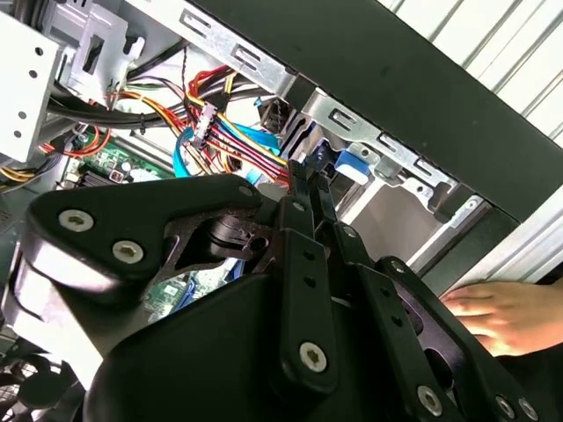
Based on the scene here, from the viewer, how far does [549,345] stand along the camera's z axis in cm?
38.8

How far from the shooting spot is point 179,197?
92 mm

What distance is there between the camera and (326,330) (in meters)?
0.072

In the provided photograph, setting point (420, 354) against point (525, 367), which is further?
point (525, 367)

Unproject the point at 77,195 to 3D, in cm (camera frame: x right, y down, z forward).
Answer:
(-4.4, -0.3, 7.5)

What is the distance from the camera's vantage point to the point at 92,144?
295 mm

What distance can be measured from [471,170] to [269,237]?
10.3cm

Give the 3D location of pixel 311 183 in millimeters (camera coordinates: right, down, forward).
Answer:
(14, -12, 157)

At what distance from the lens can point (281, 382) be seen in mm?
60

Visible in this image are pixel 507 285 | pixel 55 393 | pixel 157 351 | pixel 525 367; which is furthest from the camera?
pixel 525 367

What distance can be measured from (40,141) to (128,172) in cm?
8.9

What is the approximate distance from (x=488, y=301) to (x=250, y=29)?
408 millimetres

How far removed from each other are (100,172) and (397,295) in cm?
31.1

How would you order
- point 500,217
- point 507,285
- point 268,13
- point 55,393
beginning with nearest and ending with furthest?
point 268,13
point 500,217
point 55,393
point 507,285

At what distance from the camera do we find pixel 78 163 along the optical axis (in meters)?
0.318

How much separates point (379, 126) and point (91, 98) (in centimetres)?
21.6

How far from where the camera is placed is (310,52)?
0.133m

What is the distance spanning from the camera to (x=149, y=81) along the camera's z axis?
0.950 feet

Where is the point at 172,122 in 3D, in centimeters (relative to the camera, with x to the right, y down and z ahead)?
(-7.6, -6.1, 24.4)

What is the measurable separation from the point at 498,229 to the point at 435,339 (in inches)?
3.89

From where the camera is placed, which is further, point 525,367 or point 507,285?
point 525,367

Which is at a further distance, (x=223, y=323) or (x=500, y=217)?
(x=500, y=217)

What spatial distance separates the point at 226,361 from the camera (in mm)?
64
